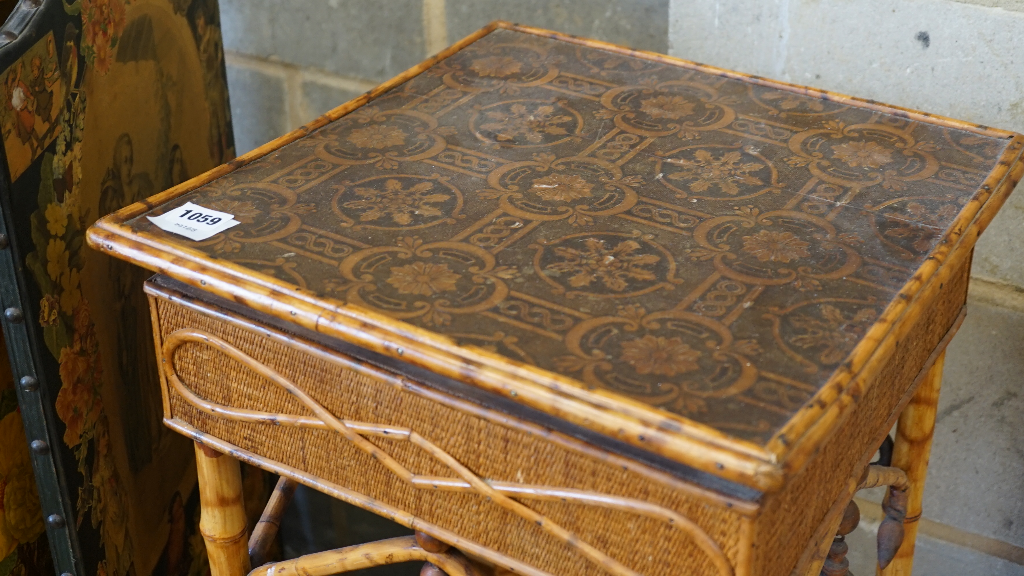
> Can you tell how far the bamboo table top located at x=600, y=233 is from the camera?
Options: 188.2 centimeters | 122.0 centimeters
122.0 centimeters
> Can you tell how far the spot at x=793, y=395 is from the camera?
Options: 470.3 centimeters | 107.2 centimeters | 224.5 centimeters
107.2 centimeters
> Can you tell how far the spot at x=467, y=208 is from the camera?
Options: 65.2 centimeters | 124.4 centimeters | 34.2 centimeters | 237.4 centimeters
124.4 centimeters
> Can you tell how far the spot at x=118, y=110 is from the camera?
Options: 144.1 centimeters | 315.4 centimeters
144.1 centimeters
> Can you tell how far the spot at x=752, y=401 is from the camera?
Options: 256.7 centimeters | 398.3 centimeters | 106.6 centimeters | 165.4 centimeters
106.6 centimeters
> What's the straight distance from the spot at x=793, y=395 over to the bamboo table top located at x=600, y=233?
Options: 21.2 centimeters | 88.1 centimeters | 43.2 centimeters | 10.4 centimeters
21.2 centimeters
